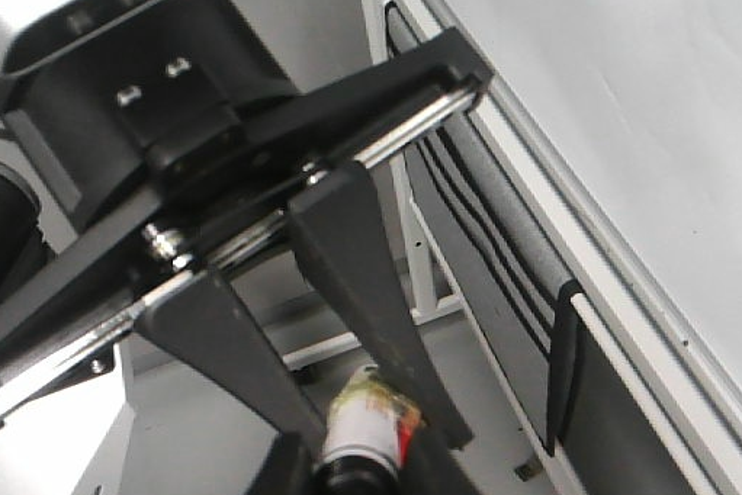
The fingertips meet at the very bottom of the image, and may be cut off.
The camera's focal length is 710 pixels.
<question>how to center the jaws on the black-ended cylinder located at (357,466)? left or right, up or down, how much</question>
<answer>0.1 cm to the left, 1.3 cm up</answer>
